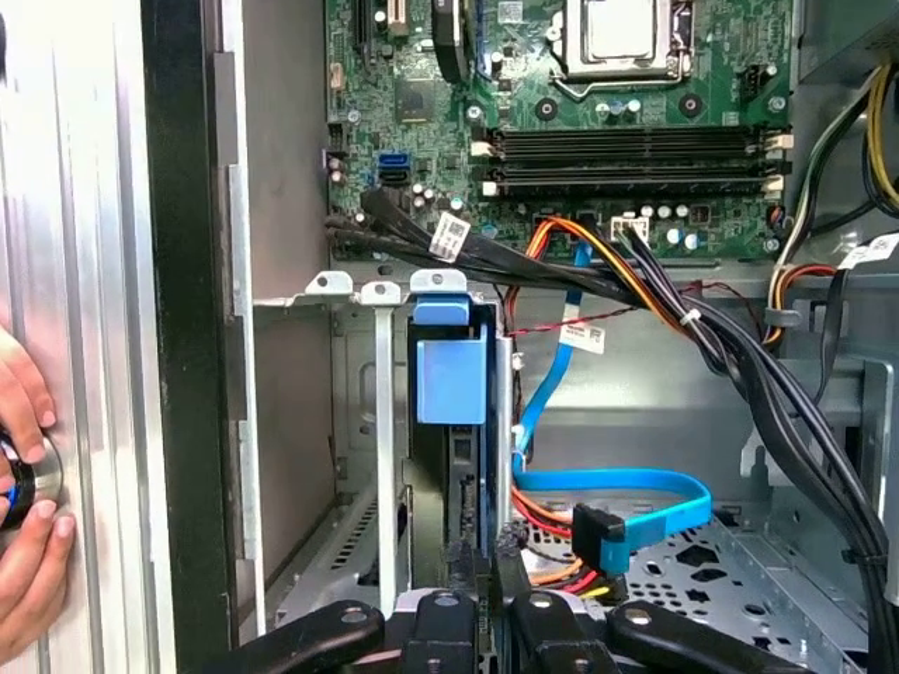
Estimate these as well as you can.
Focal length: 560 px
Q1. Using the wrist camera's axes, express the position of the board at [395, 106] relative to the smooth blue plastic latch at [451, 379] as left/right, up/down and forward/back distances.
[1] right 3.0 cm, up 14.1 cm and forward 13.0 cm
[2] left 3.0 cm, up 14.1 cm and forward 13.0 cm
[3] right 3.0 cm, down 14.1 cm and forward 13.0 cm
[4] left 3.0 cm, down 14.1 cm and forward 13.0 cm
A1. [2] left 3.0 cm, up 14.1 cm and forward 13.0 cm

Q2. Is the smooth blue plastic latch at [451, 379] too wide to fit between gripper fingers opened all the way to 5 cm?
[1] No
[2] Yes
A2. [1] No

